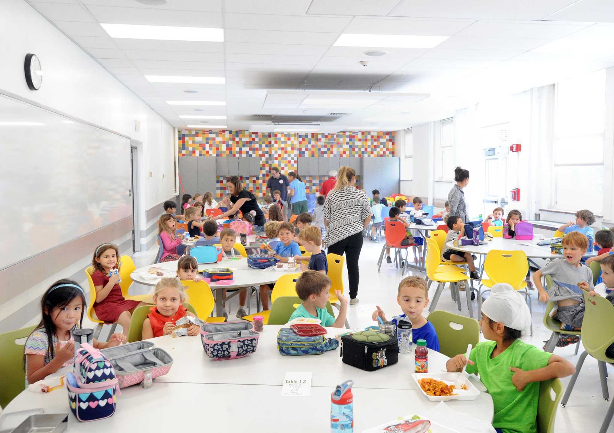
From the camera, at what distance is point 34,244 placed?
365 cm

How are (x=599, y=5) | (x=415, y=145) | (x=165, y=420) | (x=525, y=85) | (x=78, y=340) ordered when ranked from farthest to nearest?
(x=415, y=145)
(x=525, y=85)
(x=599, y=5)
(x=78, y=340)
(x=165, y=420)

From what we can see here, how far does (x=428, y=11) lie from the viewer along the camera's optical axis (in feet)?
12.5

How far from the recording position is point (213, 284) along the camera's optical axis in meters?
3.45

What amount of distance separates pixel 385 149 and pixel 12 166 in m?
12.4

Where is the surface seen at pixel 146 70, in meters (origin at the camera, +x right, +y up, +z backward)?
(-2.04, 1.86, -6.06)

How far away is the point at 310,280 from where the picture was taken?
2.50m

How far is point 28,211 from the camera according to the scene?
3.54 meters

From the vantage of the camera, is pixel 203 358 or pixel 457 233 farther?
pixel 457 233

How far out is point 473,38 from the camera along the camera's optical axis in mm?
4680

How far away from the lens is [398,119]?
36.7 ft

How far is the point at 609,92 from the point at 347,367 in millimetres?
6030

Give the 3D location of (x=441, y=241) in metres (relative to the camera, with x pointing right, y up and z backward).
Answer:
(1.62, -0.30, -5.73)

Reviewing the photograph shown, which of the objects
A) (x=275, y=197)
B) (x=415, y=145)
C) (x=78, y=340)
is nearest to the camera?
(x=78, y=340)

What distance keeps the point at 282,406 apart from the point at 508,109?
27.5 feet

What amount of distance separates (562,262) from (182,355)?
2.90 meters

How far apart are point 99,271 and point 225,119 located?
815cm

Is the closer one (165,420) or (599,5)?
(165,420)

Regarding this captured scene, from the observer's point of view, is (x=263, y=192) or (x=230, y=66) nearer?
(x=230, y=66)

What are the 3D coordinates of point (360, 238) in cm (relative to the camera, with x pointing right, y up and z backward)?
(57, -23, -504)

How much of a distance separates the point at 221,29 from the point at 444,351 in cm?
343

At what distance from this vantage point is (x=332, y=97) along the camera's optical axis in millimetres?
7164

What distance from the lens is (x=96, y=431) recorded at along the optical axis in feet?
4.74
